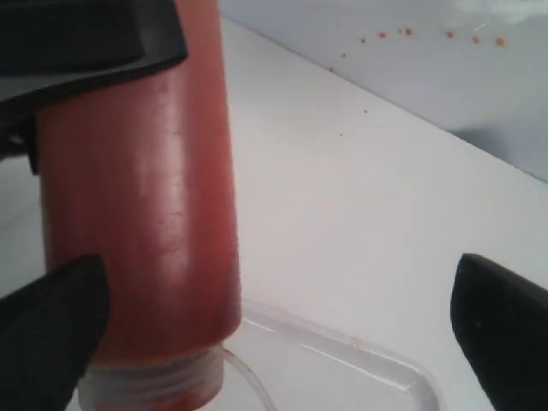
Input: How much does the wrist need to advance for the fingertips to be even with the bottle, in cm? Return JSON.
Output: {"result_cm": 1}
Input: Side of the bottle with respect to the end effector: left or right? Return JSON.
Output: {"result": "left"}
